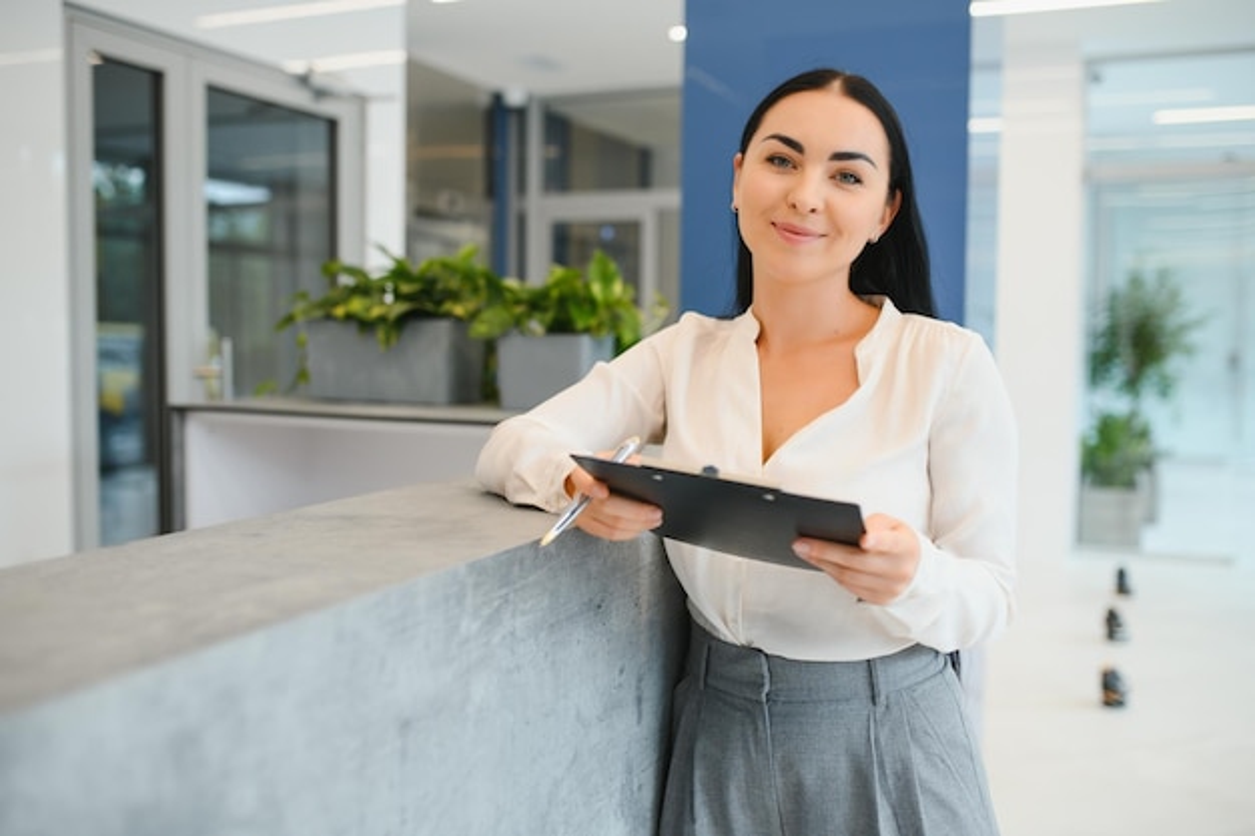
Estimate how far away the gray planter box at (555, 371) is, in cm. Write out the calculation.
Opposite edges: (496, 354), (612, 357)
True span ≈ 28.0 cm
Span in the image = sqrt((612 - 496)^2 + (357 - 354)^2) = 116 px
Focal length ≈ 1140 px
Depth = focal length * true span / span in the image = 1140 * 28.0 / 116 = 275.2 cm
